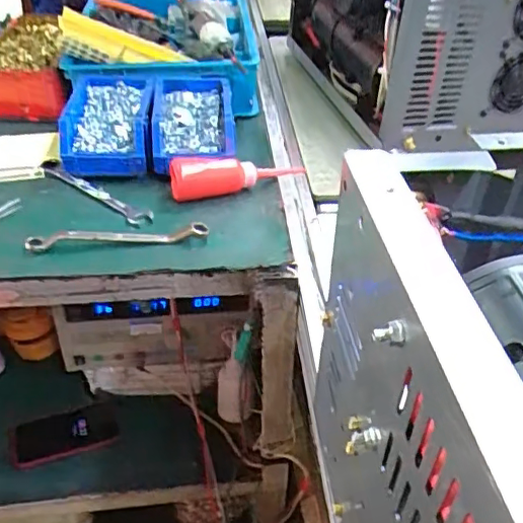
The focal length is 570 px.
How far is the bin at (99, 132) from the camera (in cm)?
71.5
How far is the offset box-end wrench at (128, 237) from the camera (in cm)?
59.8
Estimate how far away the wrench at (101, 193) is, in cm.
65.2
